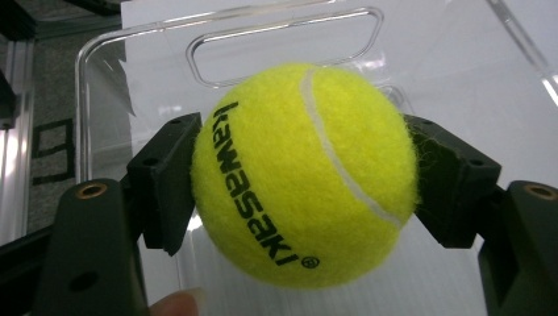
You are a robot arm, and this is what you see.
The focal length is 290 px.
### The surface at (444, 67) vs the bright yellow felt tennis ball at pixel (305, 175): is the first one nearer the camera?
No.

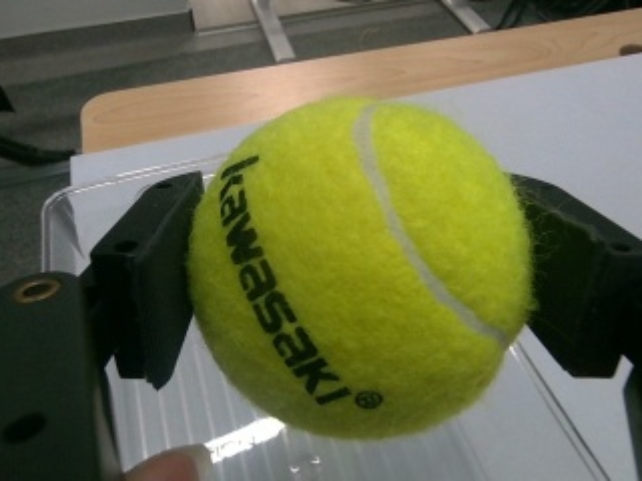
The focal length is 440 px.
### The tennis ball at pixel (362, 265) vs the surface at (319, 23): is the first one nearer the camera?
Yes.

